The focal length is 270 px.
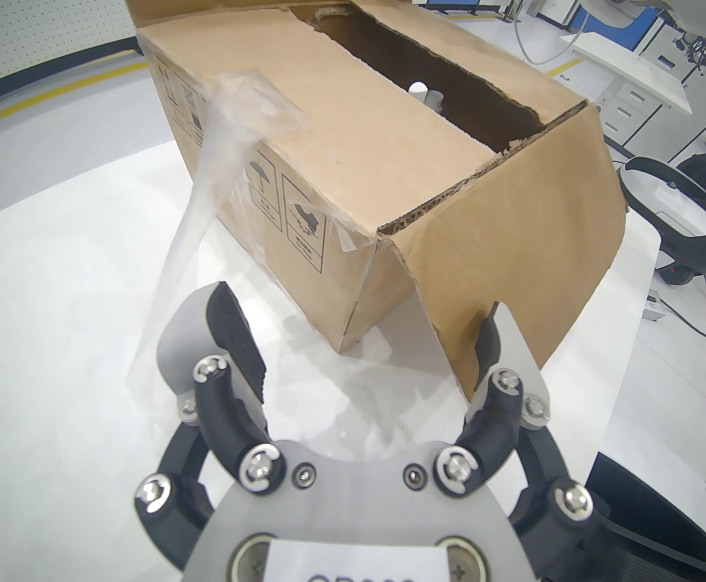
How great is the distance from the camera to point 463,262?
11.7 centimetres

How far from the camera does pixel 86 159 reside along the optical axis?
103.1cm

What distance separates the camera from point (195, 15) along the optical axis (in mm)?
175

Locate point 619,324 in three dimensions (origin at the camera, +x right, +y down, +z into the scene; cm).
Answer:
(32.7, 4.3, 31.2)

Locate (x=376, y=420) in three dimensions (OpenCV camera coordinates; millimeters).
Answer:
(14, 109, 219)

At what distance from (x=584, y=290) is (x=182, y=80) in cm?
30.7

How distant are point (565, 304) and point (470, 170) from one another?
0.392ft

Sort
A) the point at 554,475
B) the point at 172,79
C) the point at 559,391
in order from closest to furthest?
the point at 554,475 < the point at 172,79 < the point at 559,391

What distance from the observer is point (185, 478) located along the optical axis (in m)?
0.069

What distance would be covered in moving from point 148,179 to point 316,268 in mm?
288

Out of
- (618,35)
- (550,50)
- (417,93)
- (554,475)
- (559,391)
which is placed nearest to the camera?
(554,475)

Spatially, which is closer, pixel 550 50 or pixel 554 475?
pixel 554 475

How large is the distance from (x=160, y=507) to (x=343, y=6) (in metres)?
0.378

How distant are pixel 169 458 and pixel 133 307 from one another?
21.9cm

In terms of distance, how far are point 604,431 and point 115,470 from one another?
425 millimetres

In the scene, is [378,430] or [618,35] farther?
[618,35]

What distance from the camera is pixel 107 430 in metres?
0.182

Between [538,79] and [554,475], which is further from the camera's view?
[538,79]

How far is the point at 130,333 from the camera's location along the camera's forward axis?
0.711 feet

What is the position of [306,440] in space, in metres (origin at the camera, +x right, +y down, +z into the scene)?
(-0.042, 0.117, 0.203)

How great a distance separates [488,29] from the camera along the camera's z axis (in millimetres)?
3240

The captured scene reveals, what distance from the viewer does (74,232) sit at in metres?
0.249

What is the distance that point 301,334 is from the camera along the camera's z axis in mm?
243
